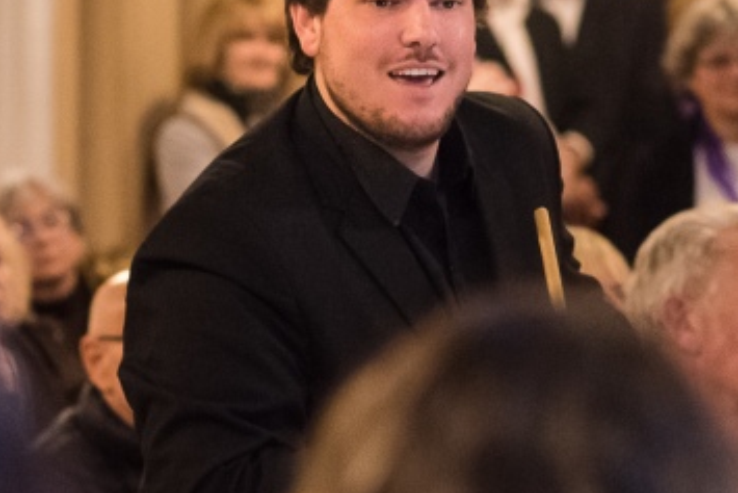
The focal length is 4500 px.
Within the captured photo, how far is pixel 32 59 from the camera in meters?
13.2

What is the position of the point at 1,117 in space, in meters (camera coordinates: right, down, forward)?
(-1.07, -0.38, 13.14)

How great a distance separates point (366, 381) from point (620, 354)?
135mm

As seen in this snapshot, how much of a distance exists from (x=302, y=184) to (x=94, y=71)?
9.03 meters

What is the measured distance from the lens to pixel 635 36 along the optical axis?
12204 mm

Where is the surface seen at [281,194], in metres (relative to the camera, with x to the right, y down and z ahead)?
(-0.09, -0.06, 4.86)

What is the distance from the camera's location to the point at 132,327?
4.86m

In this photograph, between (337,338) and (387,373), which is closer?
(387,373)

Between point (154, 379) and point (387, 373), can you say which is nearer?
point (387, 373)

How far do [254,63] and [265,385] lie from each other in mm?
8443

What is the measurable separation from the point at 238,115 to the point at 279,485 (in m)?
8.57

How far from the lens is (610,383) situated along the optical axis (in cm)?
207

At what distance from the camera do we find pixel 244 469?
461 cm

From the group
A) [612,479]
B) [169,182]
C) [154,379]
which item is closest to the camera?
[612,479]

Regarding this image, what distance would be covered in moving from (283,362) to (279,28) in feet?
29.3

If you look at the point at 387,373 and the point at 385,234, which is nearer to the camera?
the point at 387,373

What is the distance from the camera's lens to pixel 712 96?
1074 centimetres

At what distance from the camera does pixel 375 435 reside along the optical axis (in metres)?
2.10

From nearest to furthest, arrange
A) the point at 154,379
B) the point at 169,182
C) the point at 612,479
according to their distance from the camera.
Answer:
the point at 612,479
the point at 154,379
the point at 169,182

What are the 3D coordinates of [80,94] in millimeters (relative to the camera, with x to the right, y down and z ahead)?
(-890, -467, 13872)

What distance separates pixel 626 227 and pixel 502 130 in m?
5.76

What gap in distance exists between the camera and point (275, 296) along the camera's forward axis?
4747mm

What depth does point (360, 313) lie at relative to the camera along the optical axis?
189 inches
